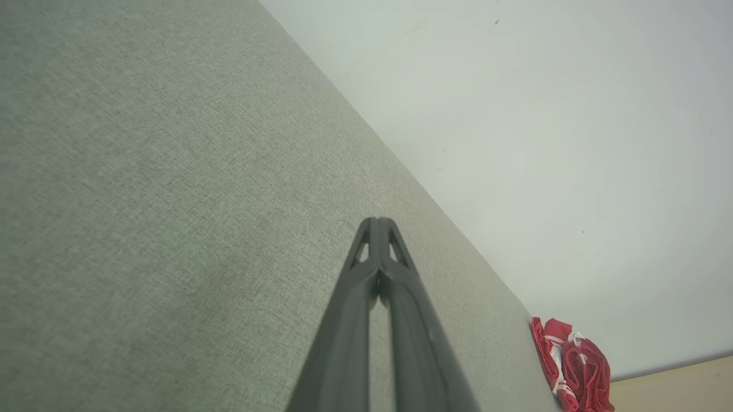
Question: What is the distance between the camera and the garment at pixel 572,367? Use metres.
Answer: It's about 0.507 m away.

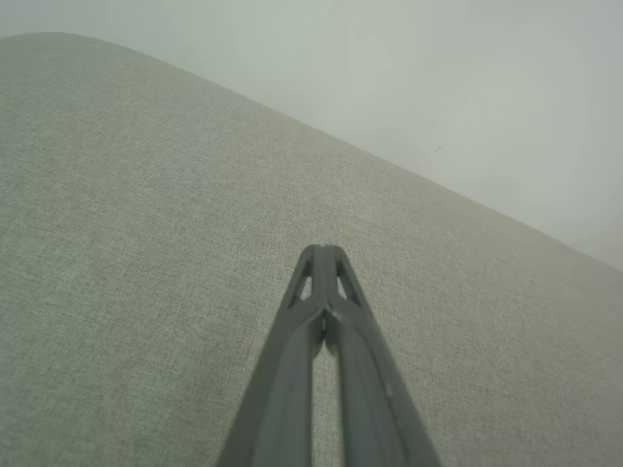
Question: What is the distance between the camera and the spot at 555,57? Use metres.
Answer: It's about 0.543 m away.

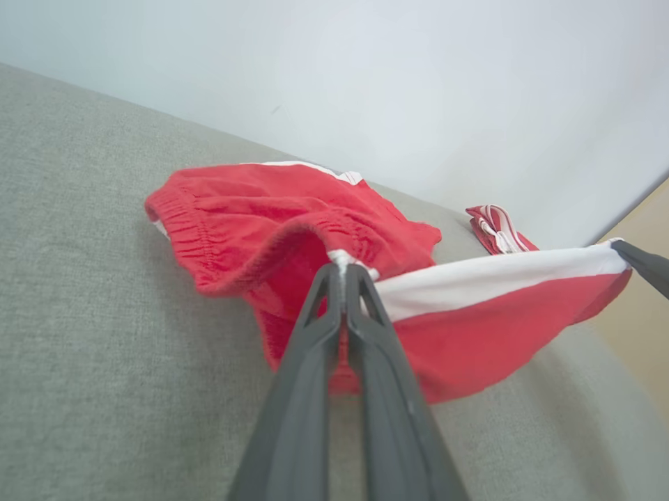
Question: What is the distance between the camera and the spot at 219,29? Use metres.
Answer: It's about 0.496 m away.

